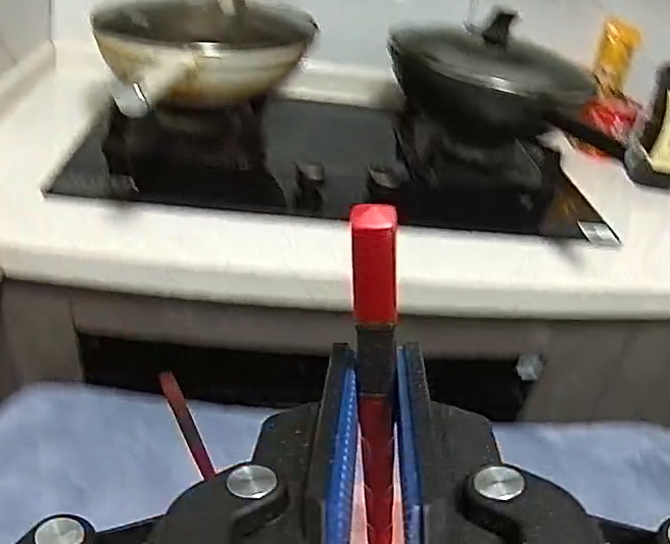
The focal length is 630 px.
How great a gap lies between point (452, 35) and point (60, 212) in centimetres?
58.7

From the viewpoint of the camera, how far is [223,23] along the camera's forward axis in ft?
2.514

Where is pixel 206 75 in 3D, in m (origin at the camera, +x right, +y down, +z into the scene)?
(-0.158, -0.235, 0.725)

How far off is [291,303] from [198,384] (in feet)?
0.594

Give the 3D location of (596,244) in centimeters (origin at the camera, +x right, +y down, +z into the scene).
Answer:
(35.3, -3.2, 79.8)

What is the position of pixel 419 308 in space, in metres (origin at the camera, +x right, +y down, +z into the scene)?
(0.094, 0.042, 0.701)

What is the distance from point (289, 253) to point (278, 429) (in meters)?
0.591

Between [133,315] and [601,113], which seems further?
[601,113]

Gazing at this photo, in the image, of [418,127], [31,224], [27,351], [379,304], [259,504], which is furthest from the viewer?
[418,127]

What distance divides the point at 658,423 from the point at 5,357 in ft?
3.135

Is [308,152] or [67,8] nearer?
[308,152]

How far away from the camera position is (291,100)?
3.552 feet

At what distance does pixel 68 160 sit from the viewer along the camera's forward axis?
0.776 meters

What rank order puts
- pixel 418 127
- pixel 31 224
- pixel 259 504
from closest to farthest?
pixel 259 504
pixel 31 224
pixel 418 127

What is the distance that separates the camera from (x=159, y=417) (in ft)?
1.772

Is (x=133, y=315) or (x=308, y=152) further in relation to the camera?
(x=308, y=152)

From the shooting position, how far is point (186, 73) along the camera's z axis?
0.710m

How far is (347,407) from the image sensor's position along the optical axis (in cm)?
10.6

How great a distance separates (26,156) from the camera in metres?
0.779

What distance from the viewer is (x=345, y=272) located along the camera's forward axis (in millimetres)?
675

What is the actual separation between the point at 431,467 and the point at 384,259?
34 millimetres

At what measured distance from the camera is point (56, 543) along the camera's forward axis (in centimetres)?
7.2

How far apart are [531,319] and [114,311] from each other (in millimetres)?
493
